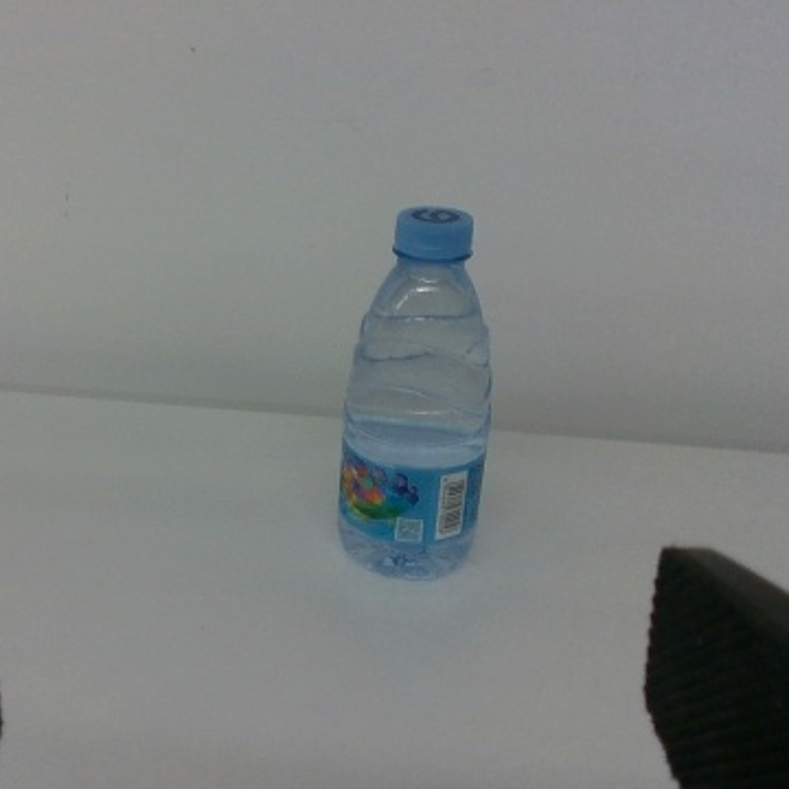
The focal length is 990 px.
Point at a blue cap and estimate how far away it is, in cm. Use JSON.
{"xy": [430, 229], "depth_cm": 43.4}
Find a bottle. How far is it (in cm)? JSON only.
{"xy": [421, 369], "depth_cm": 44.3}
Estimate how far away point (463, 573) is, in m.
0.486
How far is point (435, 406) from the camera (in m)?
0.443
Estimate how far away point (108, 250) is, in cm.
65.6
